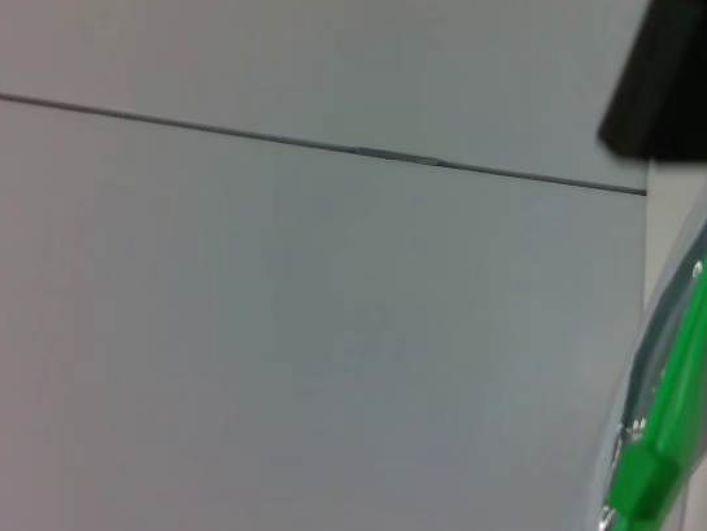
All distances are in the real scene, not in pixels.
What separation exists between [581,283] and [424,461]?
0.130 m

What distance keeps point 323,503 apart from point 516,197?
0.637 ft

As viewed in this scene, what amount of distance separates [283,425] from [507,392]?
0.403ft

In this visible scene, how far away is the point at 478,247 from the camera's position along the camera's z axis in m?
0.440

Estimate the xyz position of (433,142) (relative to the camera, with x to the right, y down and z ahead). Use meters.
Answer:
(0.044, -0.068, 0.433)

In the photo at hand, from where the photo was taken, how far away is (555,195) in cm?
43.9

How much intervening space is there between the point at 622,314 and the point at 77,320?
0.301m

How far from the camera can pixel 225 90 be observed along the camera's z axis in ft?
1.393

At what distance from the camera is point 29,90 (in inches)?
16.62

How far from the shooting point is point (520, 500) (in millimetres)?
421

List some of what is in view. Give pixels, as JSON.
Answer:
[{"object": "zipper", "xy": [694, 338]}, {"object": "slider", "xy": [641, 479]}]

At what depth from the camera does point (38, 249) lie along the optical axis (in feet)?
1.435

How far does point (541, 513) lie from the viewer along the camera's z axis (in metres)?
0.421

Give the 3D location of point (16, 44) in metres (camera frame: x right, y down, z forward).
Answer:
(-0.179, -0.117, 0.418)

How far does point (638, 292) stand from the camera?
1.432ft
